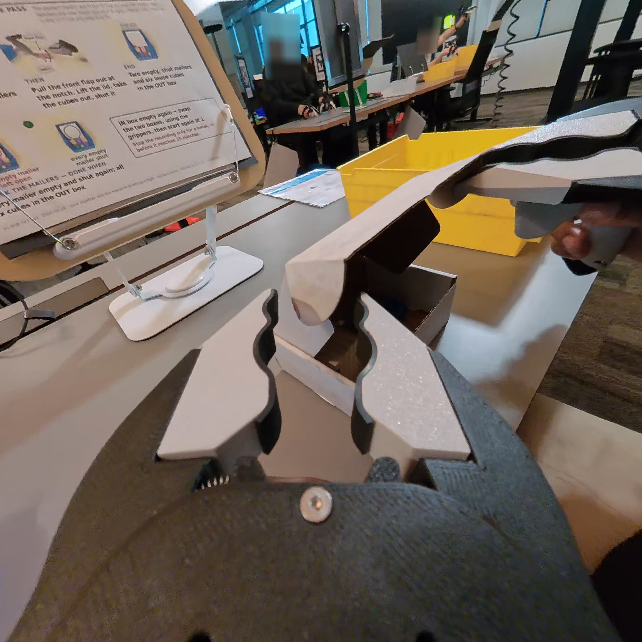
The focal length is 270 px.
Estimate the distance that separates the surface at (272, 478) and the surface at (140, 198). It's about 0.312 m.
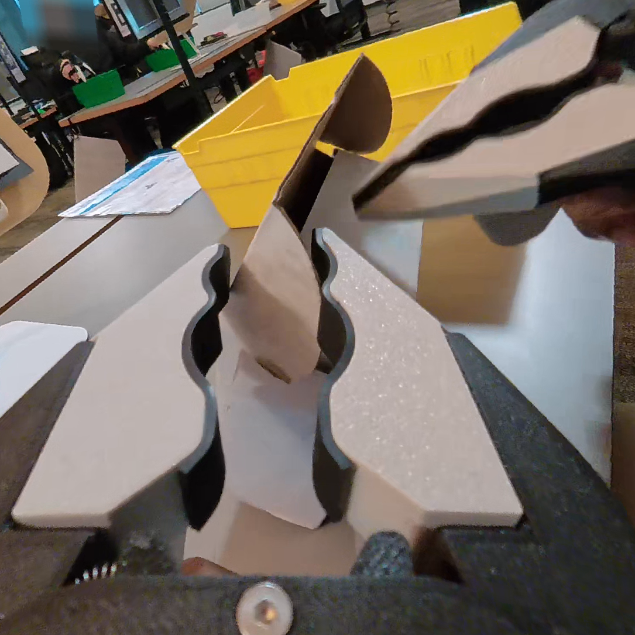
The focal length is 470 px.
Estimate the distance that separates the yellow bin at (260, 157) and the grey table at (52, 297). It's about 0.295 m.
